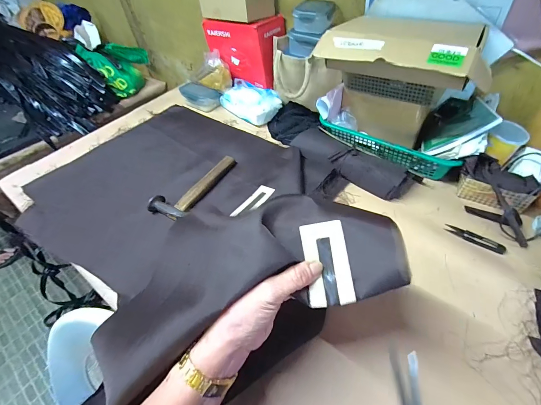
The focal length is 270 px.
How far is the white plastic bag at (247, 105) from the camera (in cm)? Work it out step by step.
Edge pixels: (227, 89), (276, 114)
Physical size ≈ 17.0 cm
Apparent size = sqrt((276 - 227)^2 + (114 - 89)^2) = 55 px
Distance = focal length * physical size / apparent size = 270 * 17.0 / 55 = 83.5 cm
